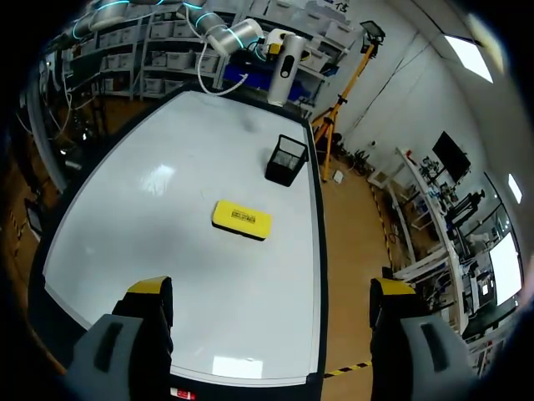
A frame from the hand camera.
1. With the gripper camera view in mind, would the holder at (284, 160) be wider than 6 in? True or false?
false
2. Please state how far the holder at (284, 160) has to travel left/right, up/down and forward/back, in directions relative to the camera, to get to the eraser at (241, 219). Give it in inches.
left by 3.5 in, then down by 5.1 in, then back by 2.7 in
